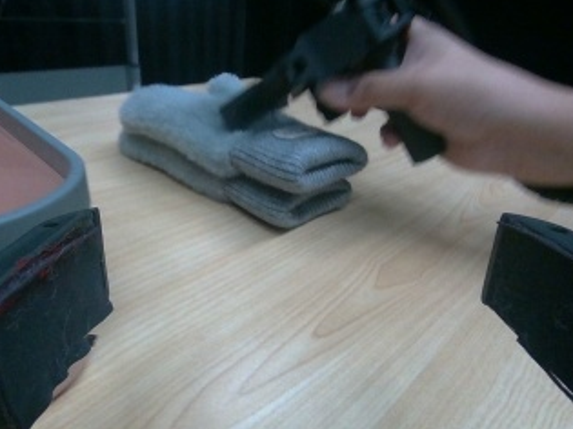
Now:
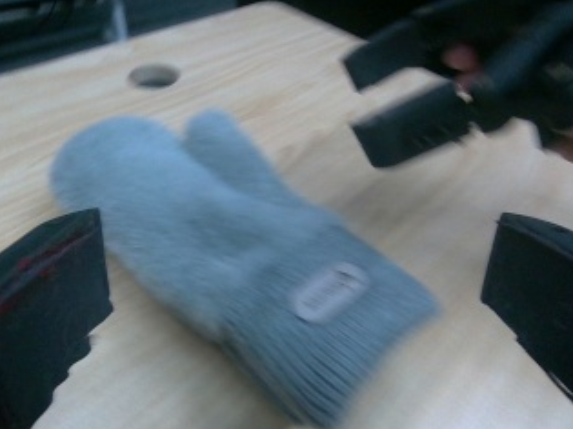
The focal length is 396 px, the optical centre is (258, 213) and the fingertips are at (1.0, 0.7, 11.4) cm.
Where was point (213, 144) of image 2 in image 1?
[224, 92]
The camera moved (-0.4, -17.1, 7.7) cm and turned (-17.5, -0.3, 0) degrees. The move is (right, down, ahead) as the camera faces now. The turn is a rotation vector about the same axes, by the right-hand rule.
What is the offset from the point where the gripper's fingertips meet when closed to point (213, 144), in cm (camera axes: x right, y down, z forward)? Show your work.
Match in image 1: (224, 92)
Lens distortion: small
With the camera's turn undone = (224, 92) rotated by (17.5, 0.3, 0) degrees = (221, -59)
Parallax in y = -59 − 144 = -203 px
Pixels from centre = -59 − 213 = -272 px
Depth = (focal length × move down − pixels from centre × move ahead) / parallax = (396 × (-17.1) − (-272) × 7.7) / (-203) = (-6771.6 − (-2094.4)) / (-203) = -4677.2 / (-203) = 23.0 cm
Right of the camera = (x − centre x) × depth / focal length = (213 − 258) × 23.0 / 396 = -2.6 cm
Down from the camera = (y − centre y) × depth / focal length = (144 − 213) × 23.0 / 396 = -4.0 cm
From the fingertips = (right, down, depth) − fingertips = (-2.6, -4.0, 23.0) − (1.0, 0.7, 11.4) = (-3.6, -4.7, 11.6) cm
If I closed now, would that point be between the fingertips? no
